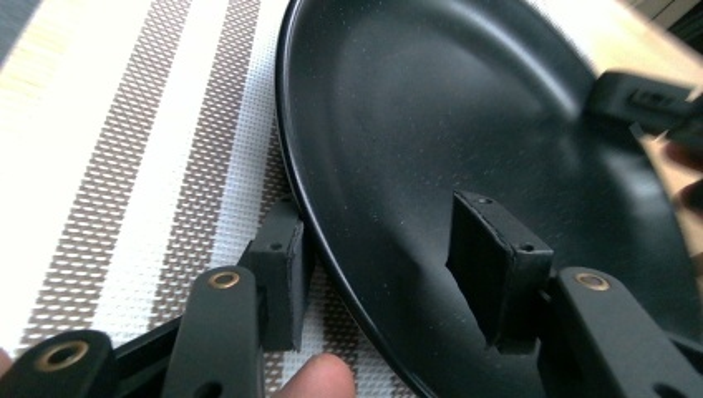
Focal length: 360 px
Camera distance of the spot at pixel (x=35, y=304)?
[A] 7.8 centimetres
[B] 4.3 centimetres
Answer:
[A] 7.8 centimetres
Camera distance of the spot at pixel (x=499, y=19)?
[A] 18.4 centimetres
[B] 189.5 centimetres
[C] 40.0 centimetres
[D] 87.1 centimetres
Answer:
[A] 18.4 centimetres
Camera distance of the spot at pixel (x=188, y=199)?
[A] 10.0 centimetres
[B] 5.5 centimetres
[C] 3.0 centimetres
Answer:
[A] 10.0 centimetres
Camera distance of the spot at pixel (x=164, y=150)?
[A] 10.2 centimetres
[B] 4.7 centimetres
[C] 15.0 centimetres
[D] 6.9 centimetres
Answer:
[A] 10.2 centimetres
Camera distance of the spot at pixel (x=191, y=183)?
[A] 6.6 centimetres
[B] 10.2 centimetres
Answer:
[B] 10.2 centimetres
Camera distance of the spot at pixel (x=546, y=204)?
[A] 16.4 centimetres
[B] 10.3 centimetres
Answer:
[A] 16.4 centimetres
